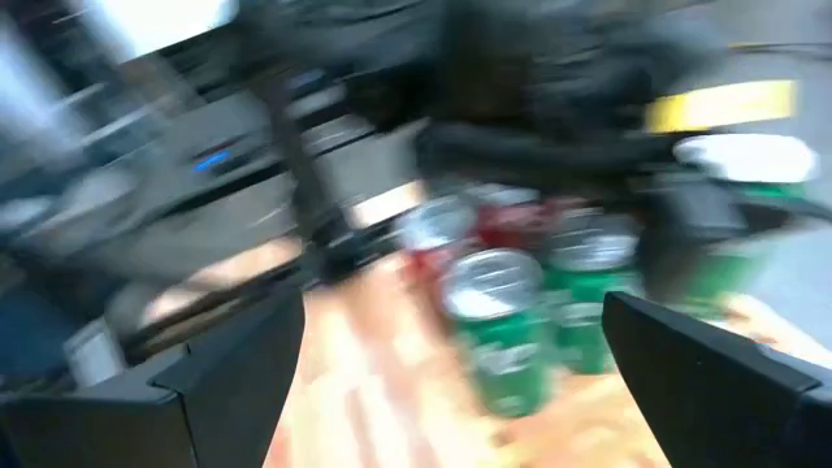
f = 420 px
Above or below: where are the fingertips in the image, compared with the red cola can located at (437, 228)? below
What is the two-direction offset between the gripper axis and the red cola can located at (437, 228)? 0.002 metres left / 0.049 metres down
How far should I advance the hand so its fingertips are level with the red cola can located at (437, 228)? 0.195 metres
